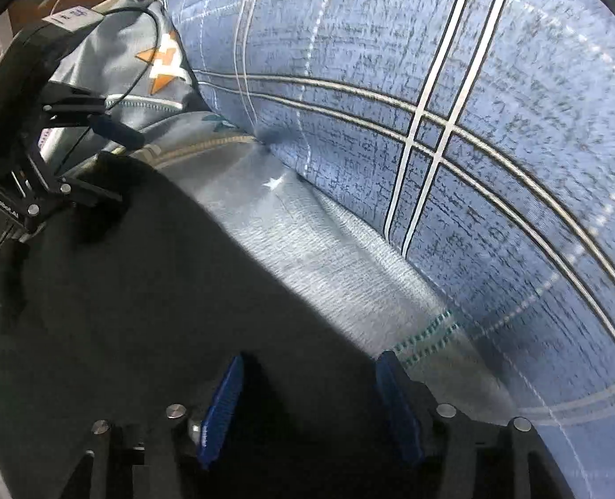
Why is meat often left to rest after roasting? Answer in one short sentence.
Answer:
Resting helps the meat keep its juices when it is cut.
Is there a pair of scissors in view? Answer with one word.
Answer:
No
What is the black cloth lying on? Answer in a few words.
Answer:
A patterned blue and grey cloth.
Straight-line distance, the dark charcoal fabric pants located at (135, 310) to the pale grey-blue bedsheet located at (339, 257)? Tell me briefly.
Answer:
~122 mm
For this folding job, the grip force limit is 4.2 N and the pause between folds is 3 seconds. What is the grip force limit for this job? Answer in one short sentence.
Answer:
The grip force limit is 4.2 N.
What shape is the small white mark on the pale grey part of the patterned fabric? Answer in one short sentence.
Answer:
The small white mark is star-shaped.
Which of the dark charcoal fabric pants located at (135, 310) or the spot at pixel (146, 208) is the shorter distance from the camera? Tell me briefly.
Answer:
The dark charcoal fabric pants located at (135, 310) are closer.
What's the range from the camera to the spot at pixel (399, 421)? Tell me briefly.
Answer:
It's about 79 mm away.
